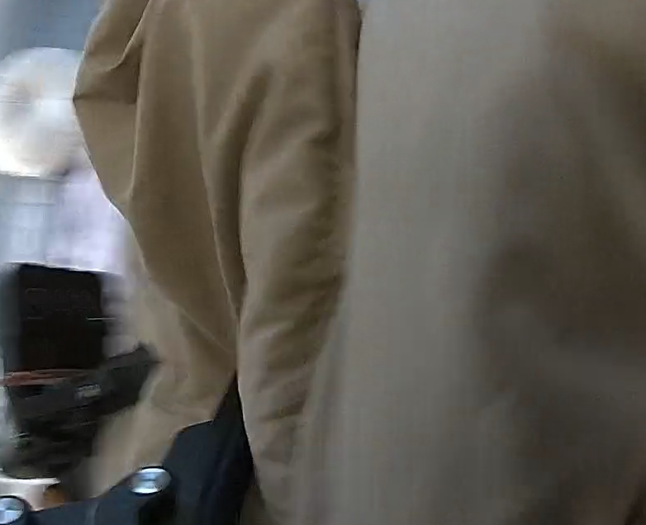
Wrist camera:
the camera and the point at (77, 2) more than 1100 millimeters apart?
yes
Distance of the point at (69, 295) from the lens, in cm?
From the viewpoint of this photo, the point at (69, 295) is 27.7 centimeters away.
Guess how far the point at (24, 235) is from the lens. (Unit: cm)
The range from the camera to the point at (24, 235) is 121.7 centimeters.
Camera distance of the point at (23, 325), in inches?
Seen from the camera, the point at (23, 325) lies at a depth of 9.3 inches.
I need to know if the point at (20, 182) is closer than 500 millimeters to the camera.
no
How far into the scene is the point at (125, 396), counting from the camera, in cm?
The point at (125, 396) is at a depth of 17.2 centimeters.
